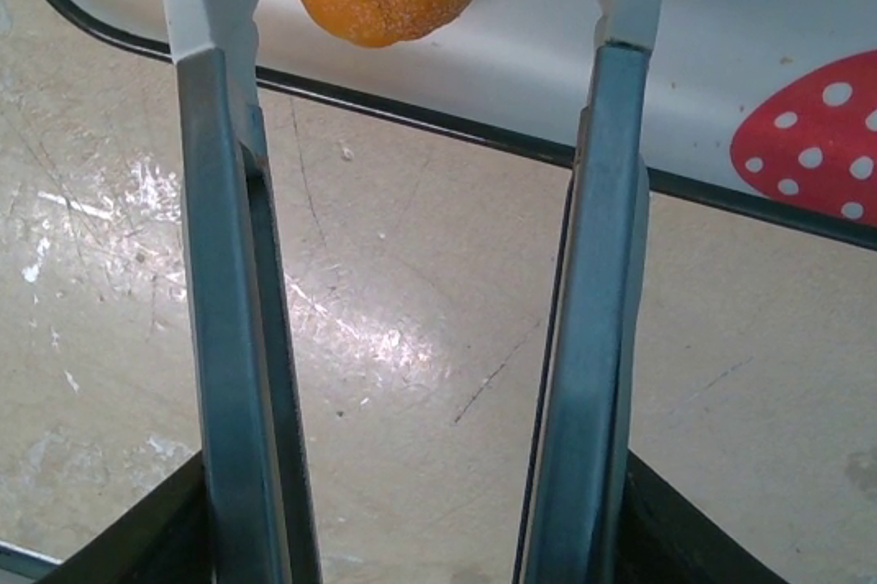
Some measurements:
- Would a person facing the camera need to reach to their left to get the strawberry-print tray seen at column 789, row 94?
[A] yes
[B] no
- [A] yes
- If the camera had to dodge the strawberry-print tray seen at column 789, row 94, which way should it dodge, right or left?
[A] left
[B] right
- [A] left
